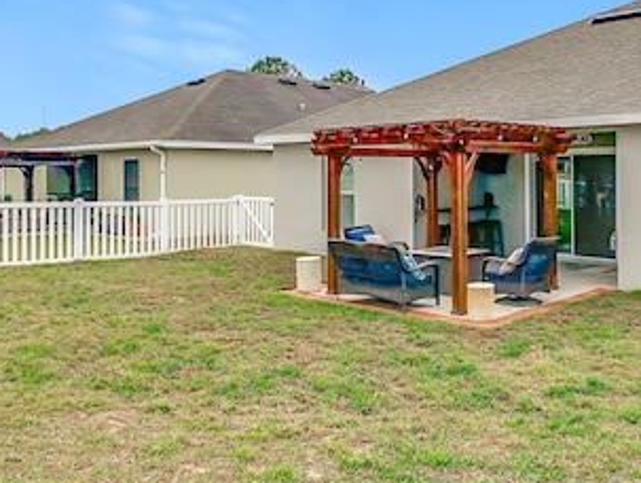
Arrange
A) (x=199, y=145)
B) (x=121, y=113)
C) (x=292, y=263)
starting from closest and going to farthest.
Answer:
1. (x=292, y=263)
2. (x=199, y=145)
3. (x=121, y=113)

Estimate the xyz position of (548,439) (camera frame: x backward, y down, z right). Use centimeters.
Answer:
(-443, 129, 151)

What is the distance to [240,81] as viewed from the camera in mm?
23775

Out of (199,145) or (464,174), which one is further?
(199,145)

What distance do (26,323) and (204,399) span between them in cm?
372

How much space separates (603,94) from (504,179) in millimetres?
3186

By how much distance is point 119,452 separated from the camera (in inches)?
177

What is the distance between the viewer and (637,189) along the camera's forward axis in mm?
9309

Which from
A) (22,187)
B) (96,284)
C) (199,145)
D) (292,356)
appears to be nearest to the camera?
(292,356)

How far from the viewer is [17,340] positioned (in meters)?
7.49

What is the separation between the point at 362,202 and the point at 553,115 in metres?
4.63

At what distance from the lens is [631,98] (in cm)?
941

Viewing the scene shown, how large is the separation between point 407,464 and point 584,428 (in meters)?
1.34

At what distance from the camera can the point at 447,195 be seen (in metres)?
12.9

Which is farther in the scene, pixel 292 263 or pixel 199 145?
pixel 199 145

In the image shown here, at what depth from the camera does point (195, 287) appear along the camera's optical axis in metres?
10.7

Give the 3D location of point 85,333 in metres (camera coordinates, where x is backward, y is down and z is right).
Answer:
(-7.72, 0.96, -2.48)

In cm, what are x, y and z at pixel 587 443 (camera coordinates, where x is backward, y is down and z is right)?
(-433, 130, 173)

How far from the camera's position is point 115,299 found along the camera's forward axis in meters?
9.70

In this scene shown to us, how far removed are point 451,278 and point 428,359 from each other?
9.53 feet

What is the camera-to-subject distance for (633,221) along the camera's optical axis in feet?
30.9

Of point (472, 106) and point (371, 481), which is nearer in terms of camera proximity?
point (371, 481)

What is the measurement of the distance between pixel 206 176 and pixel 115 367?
1381 cm
